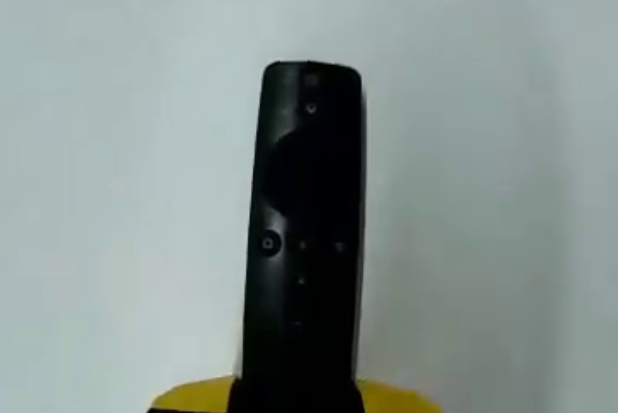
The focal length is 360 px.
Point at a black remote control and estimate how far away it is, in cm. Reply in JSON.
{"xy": [304, 245], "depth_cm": 11.0}
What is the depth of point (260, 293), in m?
0.11
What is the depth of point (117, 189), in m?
0.14
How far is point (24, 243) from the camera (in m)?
0.13
